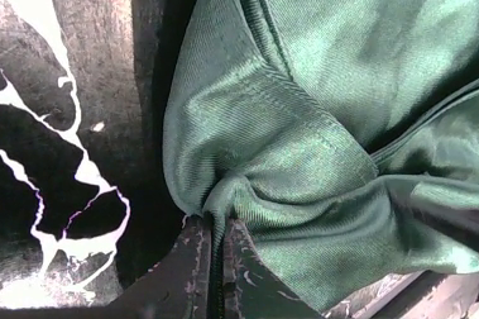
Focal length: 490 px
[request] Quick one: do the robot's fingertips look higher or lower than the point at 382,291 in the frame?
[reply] higher
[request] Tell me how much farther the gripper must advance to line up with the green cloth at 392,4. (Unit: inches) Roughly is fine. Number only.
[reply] 3
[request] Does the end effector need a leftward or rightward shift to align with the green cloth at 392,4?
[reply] right
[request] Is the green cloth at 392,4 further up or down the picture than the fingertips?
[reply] up
